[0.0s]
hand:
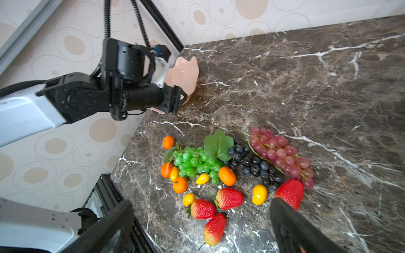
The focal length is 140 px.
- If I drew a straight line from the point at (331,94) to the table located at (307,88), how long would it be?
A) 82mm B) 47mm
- B)
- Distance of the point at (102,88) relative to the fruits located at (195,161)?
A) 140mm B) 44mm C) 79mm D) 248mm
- D)
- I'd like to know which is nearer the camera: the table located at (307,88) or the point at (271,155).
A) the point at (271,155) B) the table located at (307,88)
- A)
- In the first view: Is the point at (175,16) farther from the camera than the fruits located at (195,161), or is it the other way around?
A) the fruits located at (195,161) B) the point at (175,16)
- B)
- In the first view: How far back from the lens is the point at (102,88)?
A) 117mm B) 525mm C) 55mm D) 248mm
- D)
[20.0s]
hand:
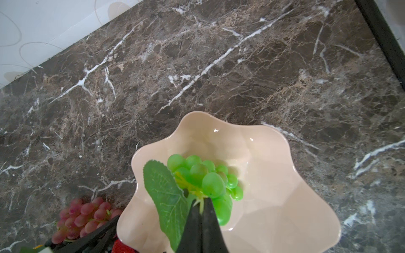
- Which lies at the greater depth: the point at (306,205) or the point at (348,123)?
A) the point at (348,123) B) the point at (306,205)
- A)
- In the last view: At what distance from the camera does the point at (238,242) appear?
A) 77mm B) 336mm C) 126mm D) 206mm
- D)
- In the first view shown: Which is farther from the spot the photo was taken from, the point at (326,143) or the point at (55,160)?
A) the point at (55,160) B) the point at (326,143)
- A)
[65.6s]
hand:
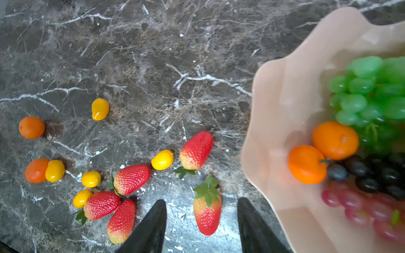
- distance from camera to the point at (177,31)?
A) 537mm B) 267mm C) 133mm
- B)
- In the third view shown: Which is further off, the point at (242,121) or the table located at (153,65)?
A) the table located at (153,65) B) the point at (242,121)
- A)
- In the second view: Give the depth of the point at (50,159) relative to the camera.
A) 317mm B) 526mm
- A)
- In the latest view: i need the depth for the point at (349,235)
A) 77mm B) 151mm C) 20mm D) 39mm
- B)
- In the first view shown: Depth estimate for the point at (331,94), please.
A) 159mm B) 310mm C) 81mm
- B)
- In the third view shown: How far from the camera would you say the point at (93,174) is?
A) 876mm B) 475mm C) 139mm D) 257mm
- D)
